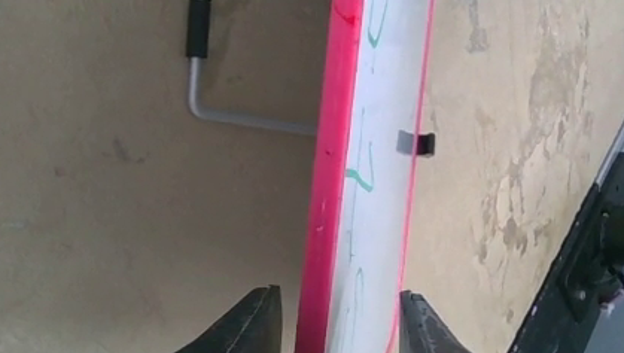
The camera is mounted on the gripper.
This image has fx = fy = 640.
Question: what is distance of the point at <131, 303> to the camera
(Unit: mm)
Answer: Approx. 298 mm

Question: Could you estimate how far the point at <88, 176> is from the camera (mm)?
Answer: Approx. 282 mm

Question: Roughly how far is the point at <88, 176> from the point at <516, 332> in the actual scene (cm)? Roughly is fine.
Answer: Approx. 42 cm

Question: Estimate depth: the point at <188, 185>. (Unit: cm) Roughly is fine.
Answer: Approx. 32 cm

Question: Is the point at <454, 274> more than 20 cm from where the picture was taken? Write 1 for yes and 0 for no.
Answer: 1

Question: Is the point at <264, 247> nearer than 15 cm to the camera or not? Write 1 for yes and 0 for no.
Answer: 0

